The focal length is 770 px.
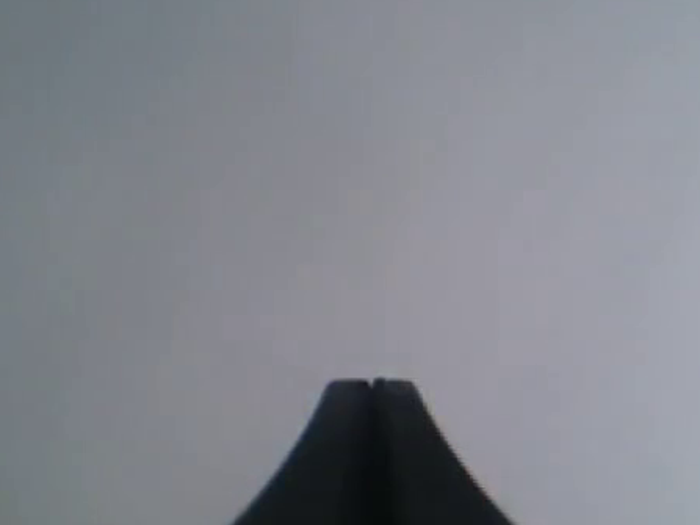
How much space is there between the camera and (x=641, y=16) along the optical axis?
0.51 m

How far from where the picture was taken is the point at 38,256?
56.3cm

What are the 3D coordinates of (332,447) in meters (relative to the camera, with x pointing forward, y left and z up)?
(0.096, 0.002, -0.023)

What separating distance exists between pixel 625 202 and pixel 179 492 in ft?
1.36

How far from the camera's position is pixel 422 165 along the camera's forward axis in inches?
20.32

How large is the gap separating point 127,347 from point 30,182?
13.6 cm

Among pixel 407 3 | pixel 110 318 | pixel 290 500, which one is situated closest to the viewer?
pixel 290 500

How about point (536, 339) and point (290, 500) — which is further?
point (536, 339)

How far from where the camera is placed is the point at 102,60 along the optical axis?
52.6 cm

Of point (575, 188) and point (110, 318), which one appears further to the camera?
point (110, 318)

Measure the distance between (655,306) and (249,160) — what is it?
0.29 meters

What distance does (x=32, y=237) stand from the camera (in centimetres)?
55.9

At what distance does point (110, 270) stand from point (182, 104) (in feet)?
0.43

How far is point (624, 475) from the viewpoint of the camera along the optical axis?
52.8 cm

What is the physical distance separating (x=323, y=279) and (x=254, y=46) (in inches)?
6.51

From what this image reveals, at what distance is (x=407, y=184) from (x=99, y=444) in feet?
1.07

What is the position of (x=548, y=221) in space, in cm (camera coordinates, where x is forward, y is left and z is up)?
(51.2, -13.3, 2.7)

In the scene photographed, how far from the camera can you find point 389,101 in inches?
20.29

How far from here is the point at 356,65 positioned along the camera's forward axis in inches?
20.29

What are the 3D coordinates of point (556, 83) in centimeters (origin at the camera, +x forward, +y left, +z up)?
(51.0, -13.8, 12.0)

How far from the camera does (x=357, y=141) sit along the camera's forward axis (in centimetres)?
51.9

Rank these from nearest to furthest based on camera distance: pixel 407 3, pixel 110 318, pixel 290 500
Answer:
pixel 290 500
pixel 407 3
pixel 110 318
